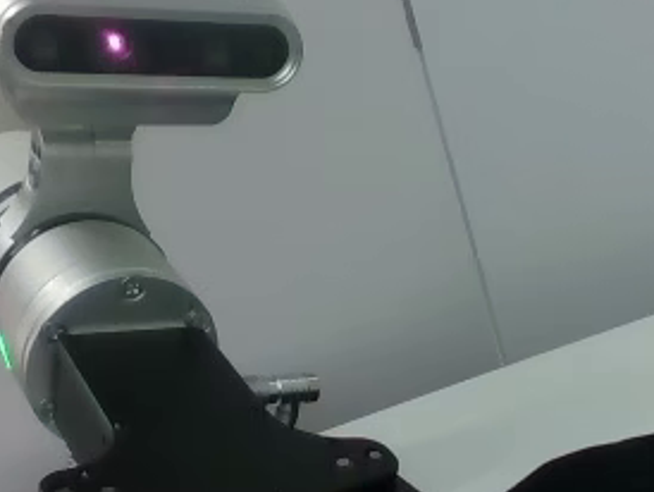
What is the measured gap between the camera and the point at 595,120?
89.9cm

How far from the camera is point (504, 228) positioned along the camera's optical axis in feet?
2.989

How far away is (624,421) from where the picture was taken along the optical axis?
70.3cm

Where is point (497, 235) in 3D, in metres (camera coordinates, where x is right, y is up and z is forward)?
(0.108, 0.007, 0.912)

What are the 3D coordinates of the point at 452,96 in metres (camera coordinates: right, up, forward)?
(0.077, 0.092, 0.887)

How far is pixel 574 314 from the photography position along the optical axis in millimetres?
929

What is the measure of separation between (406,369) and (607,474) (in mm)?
286

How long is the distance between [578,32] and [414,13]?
0.339 ft

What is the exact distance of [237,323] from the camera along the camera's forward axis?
90.3 cm

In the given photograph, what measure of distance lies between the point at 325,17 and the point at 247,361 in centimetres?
21.9

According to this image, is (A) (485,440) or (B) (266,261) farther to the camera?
(B) (266,261)

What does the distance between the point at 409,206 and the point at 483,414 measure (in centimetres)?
17.8

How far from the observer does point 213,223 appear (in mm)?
889

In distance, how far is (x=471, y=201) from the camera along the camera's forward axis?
35.64 inches

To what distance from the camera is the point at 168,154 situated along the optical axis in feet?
2.868

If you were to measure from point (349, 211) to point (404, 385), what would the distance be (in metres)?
0.119

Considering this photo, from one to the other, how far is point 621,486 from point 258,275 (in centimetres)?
33.1

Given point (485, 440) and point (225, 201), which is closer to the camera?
point (485, 440)

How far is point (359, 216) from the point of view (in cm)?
90.0

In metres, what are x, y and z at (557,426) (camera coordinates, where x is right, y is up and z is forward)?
(0.116, -0.091, 0.725)
